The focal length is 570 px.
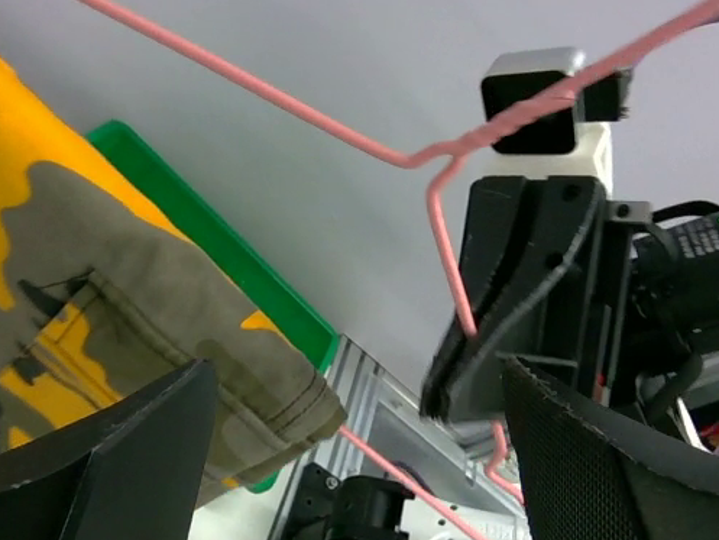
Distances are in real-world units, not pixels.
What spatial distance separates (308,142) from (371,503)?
15.50 inches

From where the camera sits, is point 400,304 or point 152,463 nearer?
point 152,463

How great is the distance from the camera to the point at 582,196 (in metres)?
0.23

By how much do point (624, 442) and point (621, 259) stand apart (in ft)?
0.58

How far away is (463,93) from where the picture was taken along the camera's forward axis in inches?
23.00

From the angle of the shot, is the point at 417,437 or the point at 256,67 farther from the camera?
the point at 417,437

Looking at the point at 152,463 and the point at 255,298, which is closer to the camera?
the point at 152,463

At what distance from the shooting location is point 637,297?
0.29 m

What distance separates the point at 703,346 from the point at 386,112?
405 millimetres

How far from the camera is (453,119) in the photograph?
0.60 metres

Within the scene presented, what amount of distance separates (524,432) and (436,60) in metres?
0.51

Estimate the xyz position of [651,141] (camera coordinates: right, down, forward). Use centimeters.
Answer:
(29.2, -12.8, 57.2)

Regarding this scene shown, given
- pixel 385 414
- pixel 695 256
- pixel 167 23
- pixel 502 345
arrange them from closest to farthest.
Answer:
pixel 502 345 < pixel 695 256 < pixel 167 23 < pixel 385 414

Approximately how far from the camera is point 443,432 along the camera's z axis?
0.88 meters

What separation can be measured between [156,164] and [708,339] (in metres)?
0.56

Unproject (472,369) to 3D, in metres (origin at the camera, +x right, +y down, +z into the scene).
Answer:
(0.039, 0.034, 0.193)

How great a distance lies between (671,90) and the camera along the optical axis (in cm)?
54.1

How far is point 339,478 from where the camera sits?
68.6 cm

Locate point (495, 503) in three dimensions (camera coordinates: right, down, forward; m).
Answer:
(0.217, 0.372, 0.884)

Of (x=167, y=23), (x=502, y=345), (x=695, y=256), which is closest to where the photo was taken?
(x=502, y=345)

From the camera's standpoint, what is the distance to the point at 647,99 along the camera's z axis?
21.66 inches

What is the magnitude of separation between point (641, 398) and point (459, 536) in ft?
0.83

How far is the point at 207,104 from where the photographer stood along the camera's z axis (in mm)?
652
